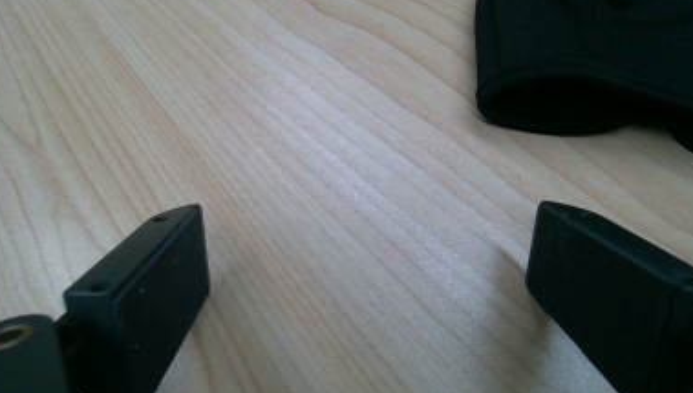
further back: pixel <523, 154> or pixel <628, 326>:
pixel <523, 154>
further back: pixel <439, 176> or pixel <311, 6>:
pixel <311, 6>
further back: pixel <553, 214> or pixel <547, 15>:
pixel <547, 15>
camera-to-pixel <622, 298> distance:
0.066 m
